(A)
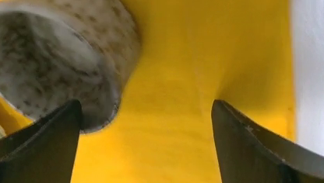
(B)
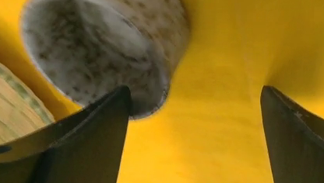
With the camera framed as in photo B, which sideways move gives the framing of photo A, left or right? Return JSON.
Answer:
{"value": "right"}
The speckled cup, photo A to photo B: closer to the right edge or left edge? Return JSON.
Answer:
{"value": "right edge"}
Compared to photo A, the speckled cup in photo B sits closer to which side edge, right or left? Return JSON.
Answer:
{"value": "right"}
